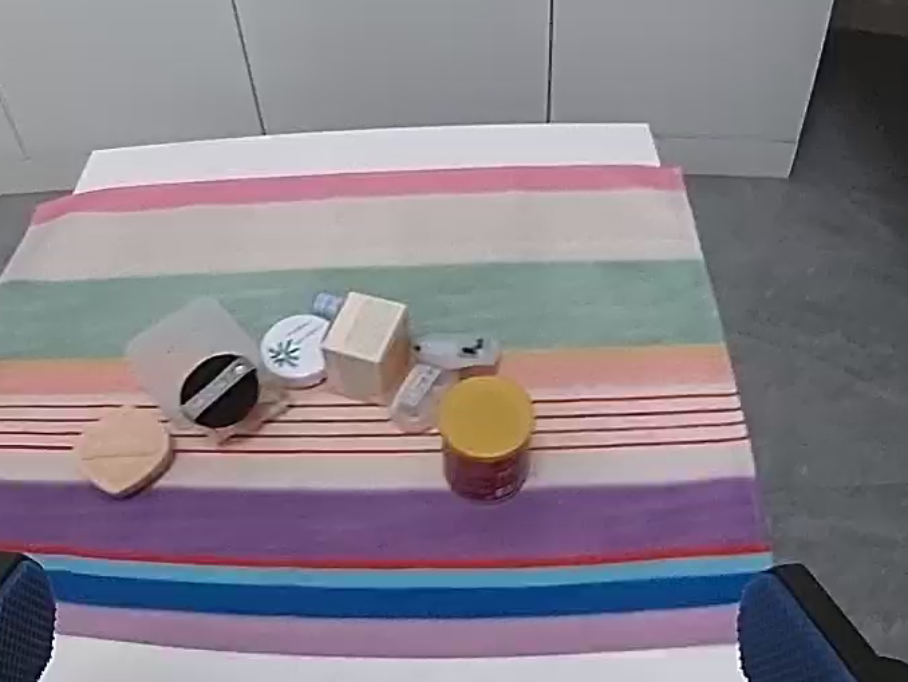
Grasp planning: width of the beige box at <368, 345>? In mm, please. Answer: 61
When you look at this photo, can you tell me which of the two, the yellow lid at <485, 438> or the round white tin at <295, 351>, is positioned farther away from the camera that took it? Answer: round white tin
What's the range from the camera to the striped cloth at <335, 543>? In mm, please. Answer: 497
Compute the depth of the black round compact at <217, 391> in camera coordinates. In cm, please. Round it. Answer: 53
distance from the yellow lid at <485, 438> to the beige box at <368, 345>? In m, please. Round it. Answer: 0.11
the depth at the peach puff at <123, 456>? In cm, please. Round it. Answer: 54
